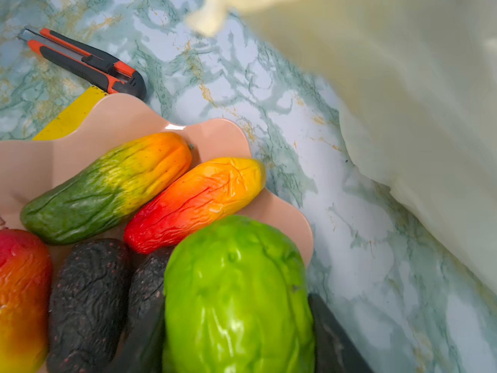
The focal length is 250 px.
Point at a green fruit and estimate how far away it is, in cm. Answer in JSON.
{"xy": [237, 298], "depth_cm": 6.8}
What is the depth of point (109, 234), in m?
0.203
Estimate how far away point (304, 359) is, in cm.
7.1
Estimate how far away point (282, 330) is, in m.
0.068
